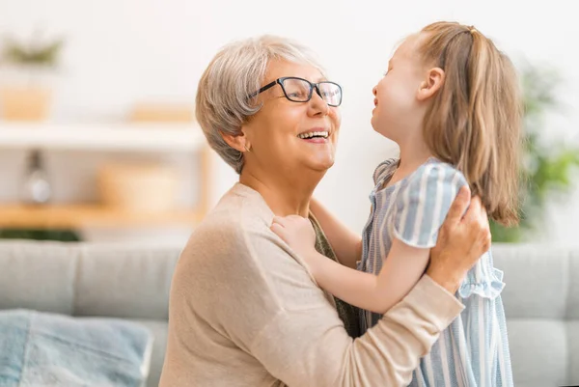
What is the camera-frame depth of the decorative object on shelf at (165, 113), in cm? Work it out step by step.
Edges: (130, 112), (193, 113)
Real size across the line of sight ≈ 33.3 cm
Size in the image = √((193 - 130)² + (113 - 112)²) = 63 px
Focal length ≈ 820 px
Depth = focal length × real size / size in the image = 820 × 33.3 / 63 = 433.4 cm
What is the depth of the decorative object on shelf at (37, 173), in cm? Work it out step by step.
Edges: (36, 149), (36, 202)
Real size across the line of sight ≈ 28.9 cm
Size in the image = 202 - 149 = 53 px
Depth = focal length × real size / size in the image = 820 × 28.9 / 53 = 447.1 cm
